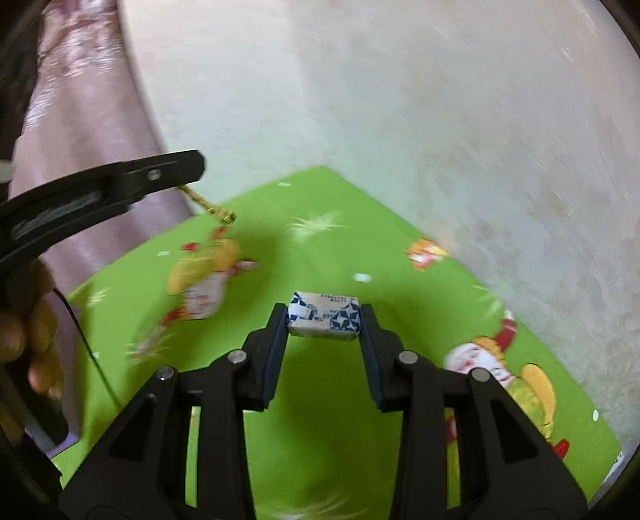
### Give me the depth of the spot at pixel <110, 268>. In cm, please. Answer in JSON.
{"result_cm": 28.6}

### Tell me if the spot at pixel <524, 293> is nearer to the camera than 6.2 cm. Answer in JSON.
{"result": false}

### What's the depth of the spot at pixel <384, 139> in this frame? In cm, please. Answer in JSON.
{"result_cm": 23.7}

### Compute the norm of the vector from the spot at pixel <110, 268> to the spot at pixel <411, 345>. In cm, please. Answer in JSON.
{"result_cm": 42.6}

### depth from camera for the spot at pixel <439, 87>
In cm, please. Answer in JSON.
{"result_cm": 13.5}

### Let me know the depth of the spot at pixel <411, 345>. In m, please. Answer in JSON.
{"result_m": 0.164}

